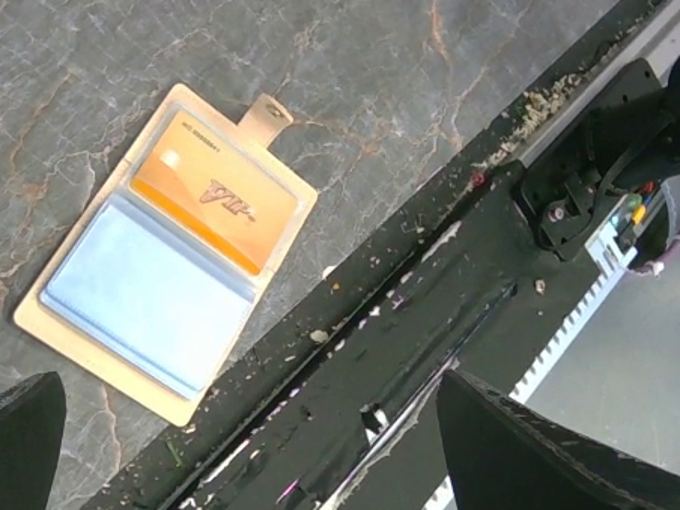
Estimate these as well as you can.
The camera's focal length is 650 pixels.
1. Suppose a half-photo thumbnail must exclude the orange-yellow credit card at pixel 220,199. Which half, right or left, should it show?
right
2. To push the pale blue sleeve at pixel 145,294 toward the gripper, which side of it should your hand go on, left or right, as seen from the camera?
left
